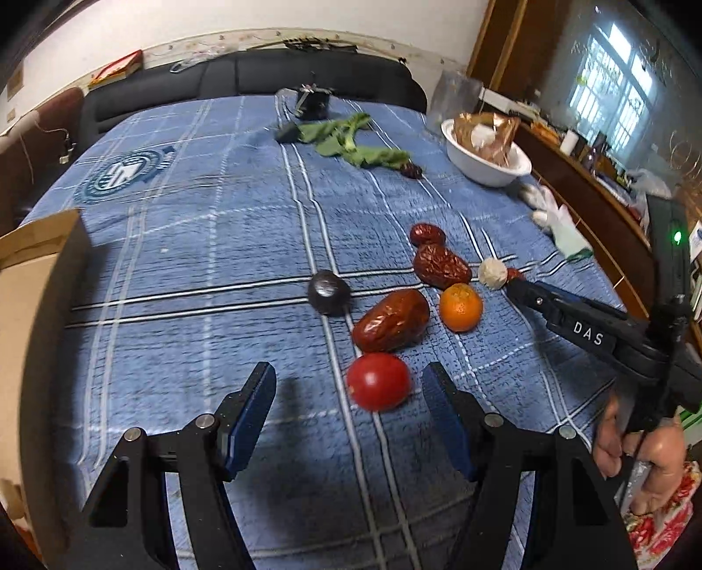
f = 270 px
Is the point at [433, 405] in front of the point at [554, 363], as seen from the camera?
yes
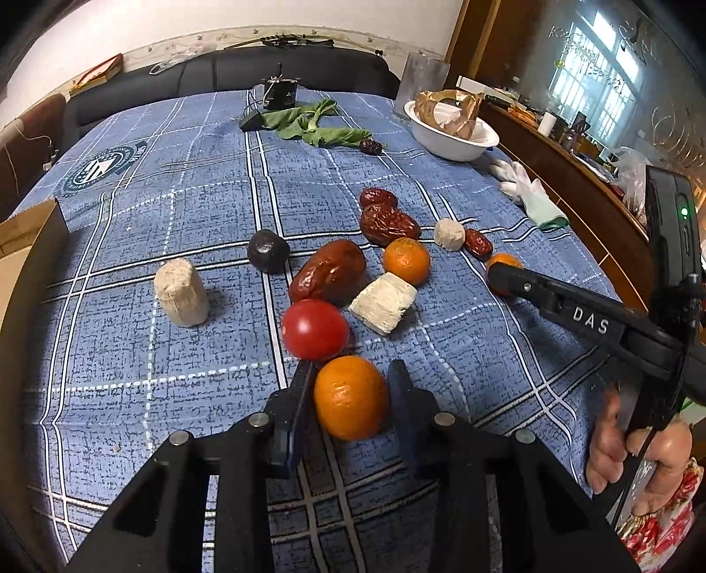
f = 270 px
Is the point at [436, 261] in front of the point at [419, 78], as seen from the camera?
yes
